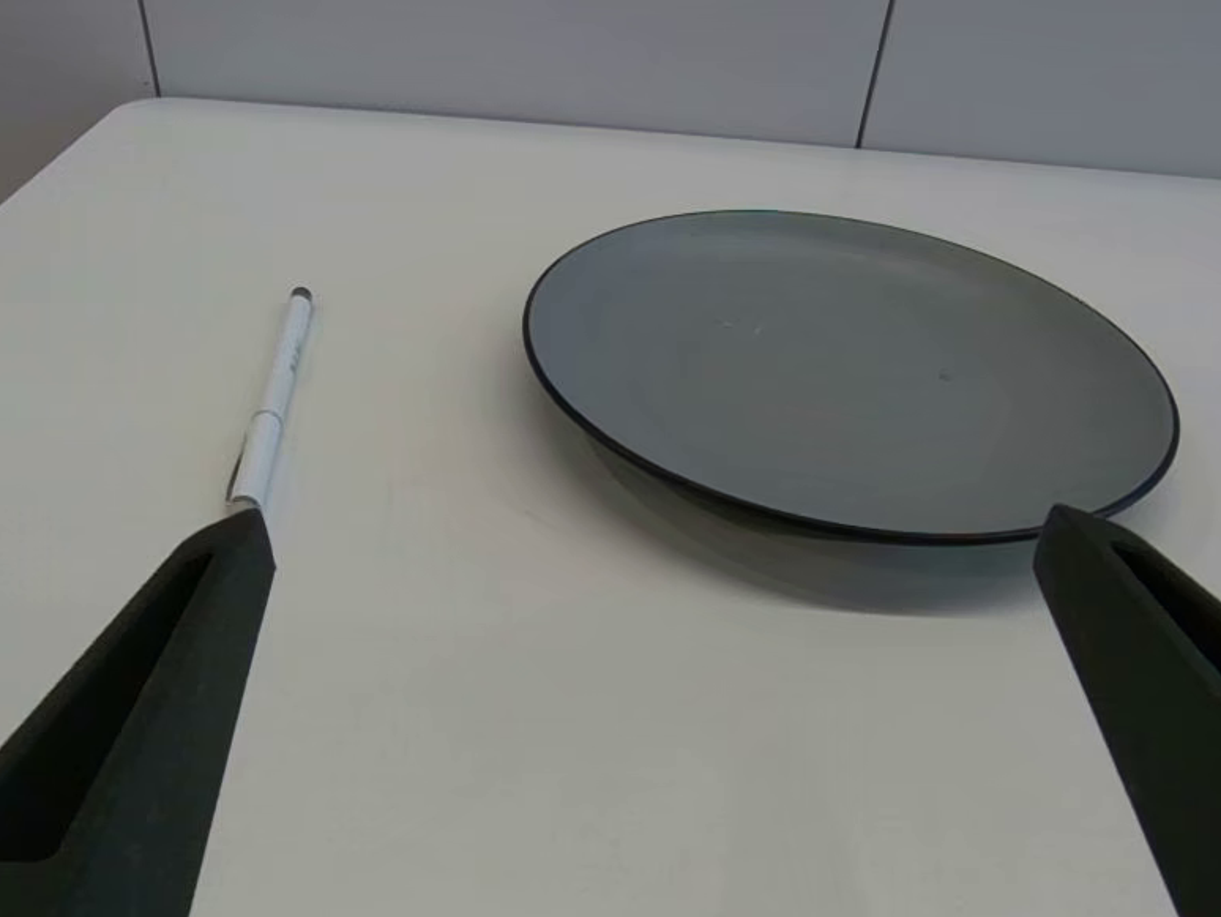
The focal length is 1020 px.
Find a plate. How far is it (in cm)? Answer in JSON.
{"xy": [847, 370], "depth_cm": 37.7}
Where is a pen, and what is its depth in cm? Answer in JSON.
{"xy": [273, 396], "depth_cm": 34.5}
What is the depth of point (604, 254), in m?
0.405
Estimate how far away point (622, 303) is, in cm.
39.3
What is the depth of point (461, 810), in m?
0.231
